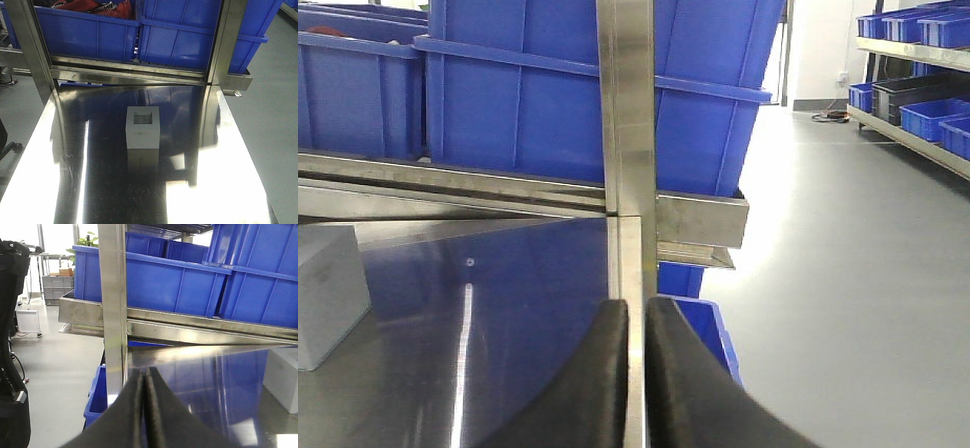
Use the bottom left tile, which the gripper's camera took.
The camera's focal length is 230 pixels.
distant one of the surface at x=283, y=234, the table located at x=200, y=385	the surface at x=283, y=234
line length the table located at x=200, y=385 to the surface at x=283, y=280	47.7 cm
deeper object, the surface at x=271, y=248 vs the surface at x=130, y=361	the surface at x=271, y=248
